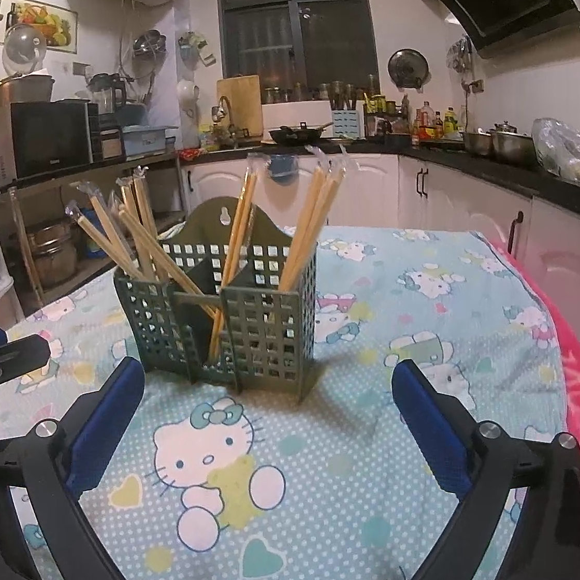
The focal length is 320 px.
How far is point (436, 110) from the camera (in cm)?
177.3
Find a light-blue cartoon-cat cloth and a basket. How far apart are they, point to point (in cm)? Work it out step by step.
Light-blue cartoon-cat cloth: pixel (251, 499), depth: about 17.8 cm
Basket: pixel (266, 338), depth: about 25.1 cm
Difference across the image: about 10.3 cm
Depth difference = 25.1 - 17.8 = 7.3 cm
Straight-line distance = sqrt(difference across the image^2 + depth difference^2) = sqrt(10.3^2 + 7.3^2) = 12.6 cm
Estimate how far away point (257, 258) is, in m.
0.302
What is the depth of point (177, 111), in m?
1.872
